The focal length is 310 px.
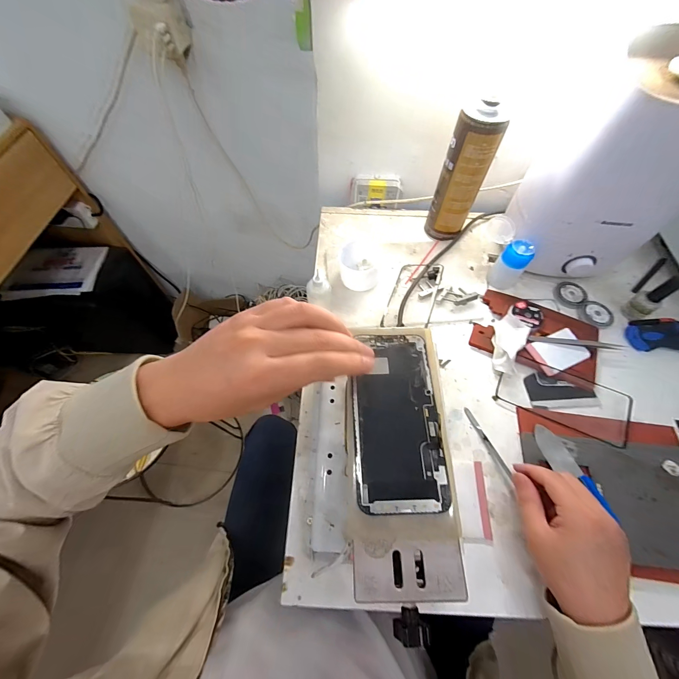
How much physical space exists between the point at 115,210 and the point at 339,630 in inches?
43.39

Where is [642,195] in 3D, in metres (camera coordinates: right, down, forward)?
(0.366, -0.174, 0.370)

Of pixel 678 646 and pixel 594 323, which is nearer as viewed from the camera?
pixel 594 323

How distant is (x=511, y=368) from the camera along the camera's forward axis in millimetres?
417

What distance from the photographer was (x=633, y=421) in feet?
1.27

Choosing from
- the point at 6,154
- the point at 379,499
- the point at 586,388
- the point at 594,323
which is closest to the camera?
the point at 379,499

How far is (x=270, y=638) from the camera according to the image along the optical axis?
284 mm

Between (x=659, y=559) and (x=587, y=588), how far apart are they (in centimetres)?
15.7

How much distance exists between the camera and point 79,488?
22.8 cm

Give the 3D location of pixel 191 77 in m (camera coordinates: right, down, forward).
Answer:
(-0.276, -0.488, 0.571)

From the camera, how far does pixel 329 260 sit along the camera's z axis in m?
0.52

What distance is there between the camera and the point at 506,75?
41.4 cm

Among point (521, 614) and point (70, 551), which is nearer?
point (521, 614)

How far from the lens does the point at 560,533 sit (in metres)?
0.28

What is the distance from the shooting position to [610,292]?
0.51 metres

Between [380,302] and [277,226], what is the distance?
0.50 metres

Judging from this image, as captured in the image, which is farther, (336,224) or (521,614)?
(336,224)

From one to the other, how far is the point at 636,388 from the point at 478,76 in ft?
1.58

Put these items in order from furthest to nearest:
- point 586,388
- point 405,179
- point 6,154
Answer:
point 6,154 → point 405,179 → point 586,388

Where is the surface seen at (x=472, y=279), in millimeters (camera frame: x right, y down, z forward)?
(221, -99, 507)

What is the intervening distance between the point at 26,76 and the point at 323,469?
1222 millimetres

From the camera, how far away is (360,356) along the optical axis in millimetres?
231

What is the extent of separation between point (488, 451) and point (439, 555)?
211 millimetres
